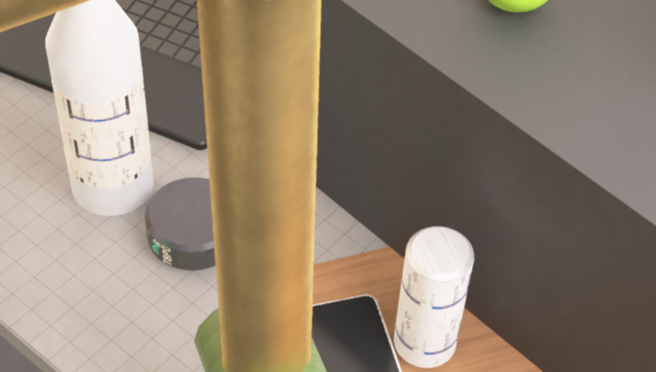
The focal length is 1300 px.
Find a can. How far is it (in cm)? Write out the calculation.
Location: (432, 296)
Edge pixels: (399, 292), (464, 302)
Size in pixels = sqrt((464 - 399)^2 + (302 - 292)^2) = 66 px
True size ≈ 5.2 cm
Distance from the camera = focal length * true size / size in pixels = 1300 * 5.2 / 66 = 102.4 cm
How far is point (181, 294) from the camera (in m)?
1.137
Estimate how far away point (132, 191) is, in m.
1.175
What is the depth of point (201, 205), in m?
1.156
